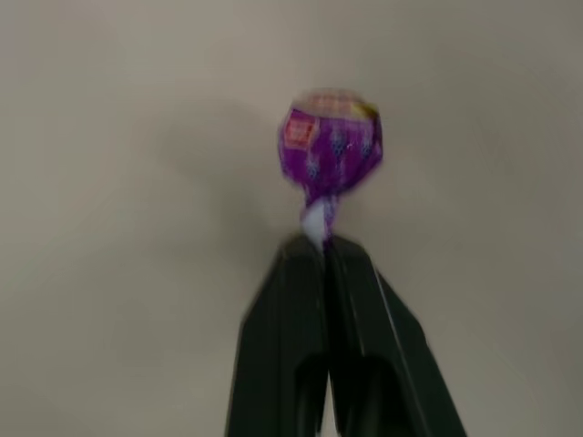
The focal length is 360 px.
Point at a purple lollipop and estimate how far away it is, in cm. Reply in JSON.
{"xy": [330, 150], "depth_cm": 8.9}
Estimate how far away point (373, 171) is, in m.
0.099
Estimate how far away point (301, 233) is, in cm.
10.2
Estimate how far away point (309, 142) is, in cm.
9.1
